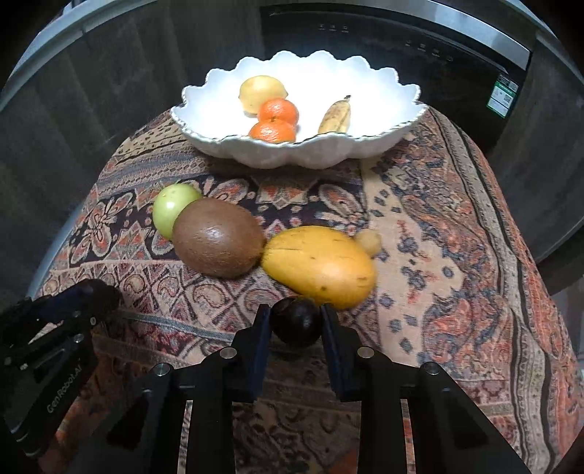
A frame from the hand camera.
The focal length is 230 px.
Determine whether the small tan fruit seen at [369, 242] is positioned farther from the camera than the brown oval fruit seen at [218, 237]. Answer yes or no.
Yes.
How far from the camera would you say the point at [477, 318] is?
12.8 cm.
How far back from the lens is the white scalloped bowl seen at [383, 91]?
22.2 cm.
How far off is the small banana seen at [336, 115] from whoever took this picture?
20.4 cm.
